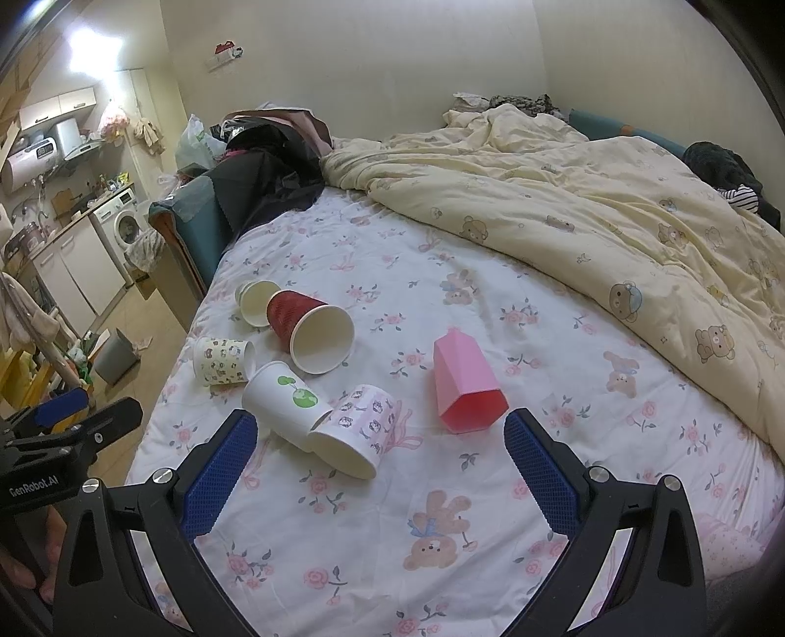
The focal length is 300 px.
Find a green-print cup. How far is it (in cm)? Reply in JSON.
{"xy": [282, 402], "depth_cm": 26.6}
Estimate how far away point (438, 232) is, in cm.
57.1
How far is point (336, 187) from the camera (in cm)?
92.0
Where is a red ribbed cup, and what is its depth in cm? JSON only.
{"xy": [309, 333], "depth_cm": 34.3}
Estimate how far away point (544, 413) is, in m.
0.265
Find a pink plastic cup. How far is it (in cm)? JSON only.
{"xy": [466, 387], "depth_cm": 24.7}
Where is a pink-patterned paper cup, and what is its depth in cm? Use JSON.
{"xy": [358, 431], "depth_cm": 23.6}
